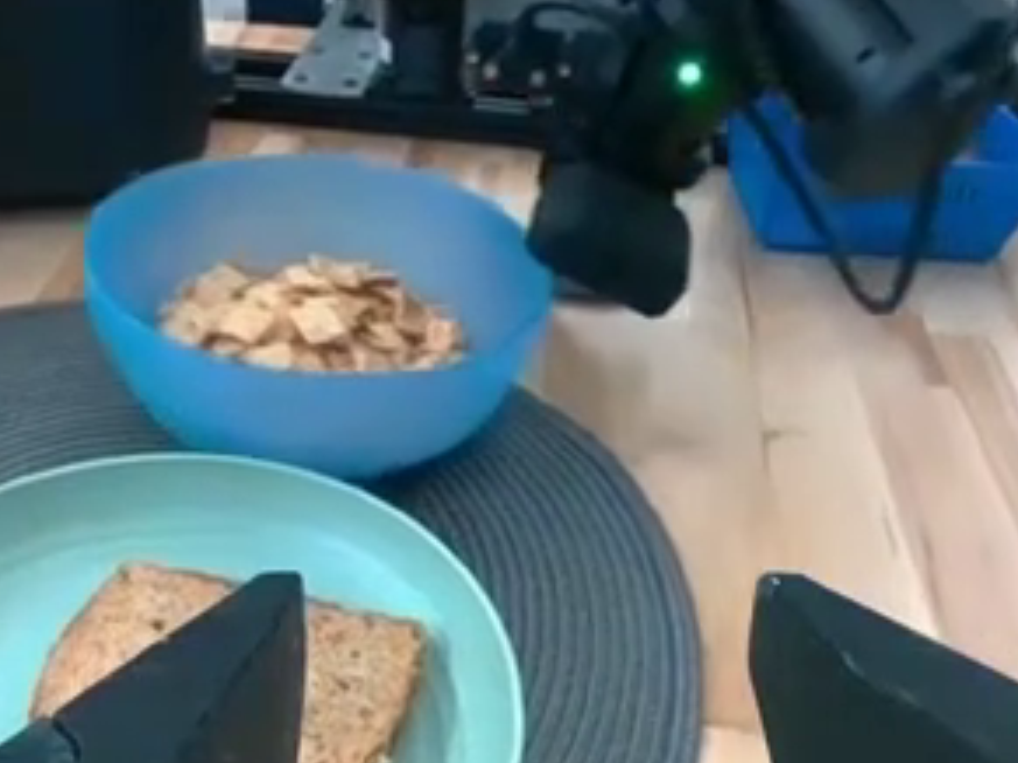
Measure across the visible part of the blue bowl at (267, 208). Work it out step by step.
True size ≈ 16.7 cm
Opposite edges: (86, 268), (533, 353)
Apparent size = √((533 − 86)² + (353 − 268)²) = 455 px
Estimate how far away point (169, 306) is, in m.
0.46
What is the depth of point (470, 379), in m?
0.38
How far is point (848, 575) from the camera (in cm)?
39.3
